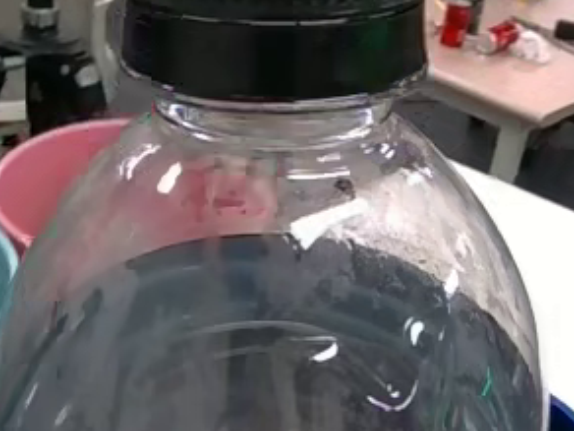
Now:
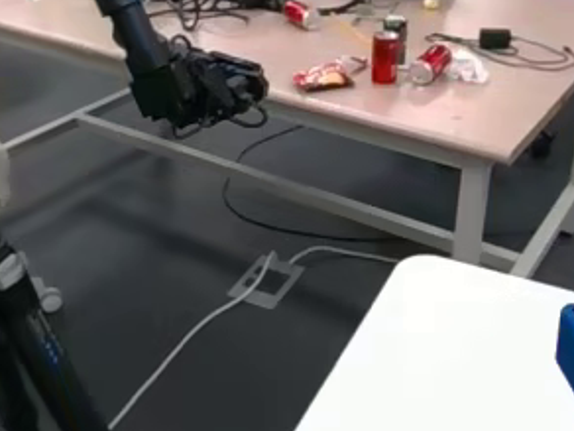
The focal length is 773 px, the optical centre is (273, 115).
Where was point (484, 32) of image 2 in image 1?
[560, 23]
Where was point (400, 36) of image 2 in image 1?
[473, 7]
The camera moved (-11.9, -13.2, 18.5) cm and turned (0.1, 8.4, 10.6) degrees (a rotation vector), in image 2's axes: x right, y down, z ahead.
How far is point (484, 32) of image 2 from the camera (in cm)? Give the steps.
Match in image 1: (560, 23)
Lens distortion: small
Without the rotation = (560, 23) rotated by (-0.1, -8.4, -10.6) degrees = (417, -11)
Disparity in x = 417 - 484 = -67 px
Pixels from centre = 417 - 273 = 144 px
Depth = (focal length × move right - pixels from centre × move ahead) / disparity = (773 × (-11.9) - 144 × 18.5) / (-67) = (-9198.7 - 2664) / (-67) = -11862.7 / (-67) = 177.1 cm
